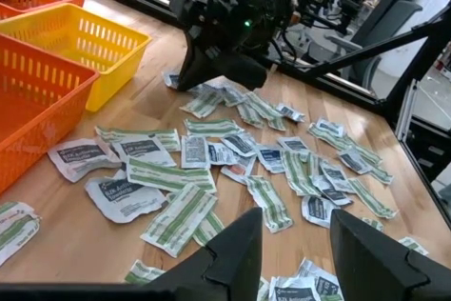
To reach the orange basket @ (x=26, y=86), the hand has to go left.
Seen from the wrist camera, the orange basket @ (x=26, y=86) sits off the gripper axis vertically, at 0.034 m up.
